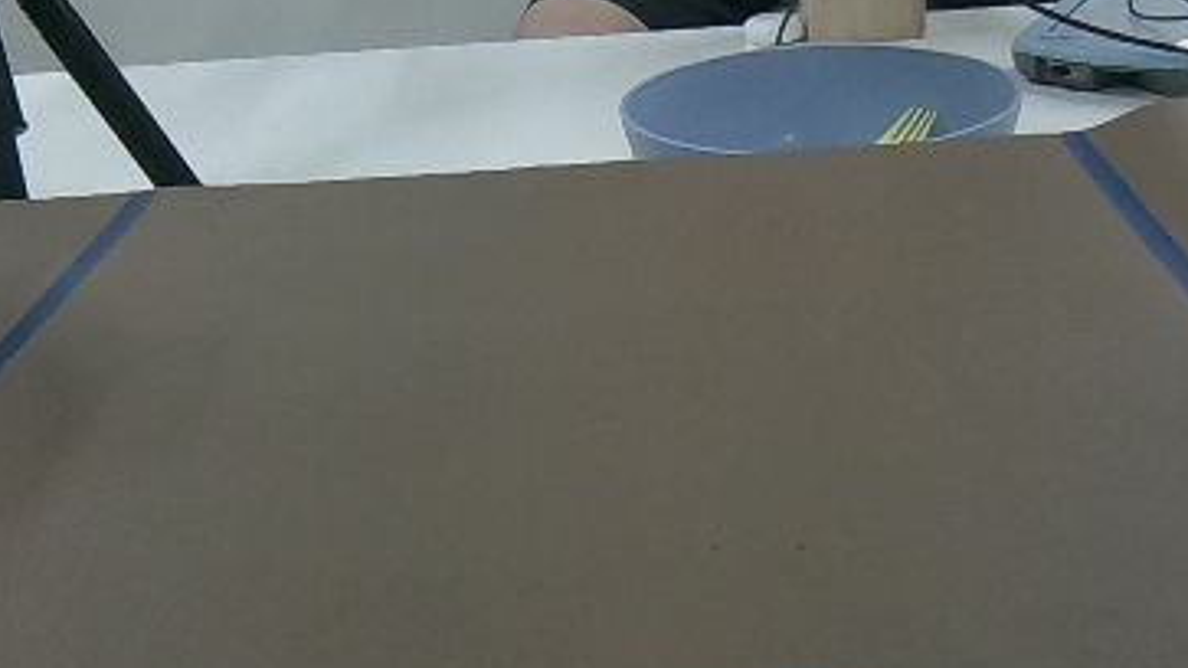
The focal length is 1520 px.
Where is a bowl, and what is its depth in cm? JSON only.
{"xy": [816, 93], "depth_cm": 82.4}
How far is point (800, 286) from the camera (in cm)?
52.3
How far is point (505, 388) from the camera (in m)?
0.47
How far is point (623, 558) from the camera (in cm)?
38.0
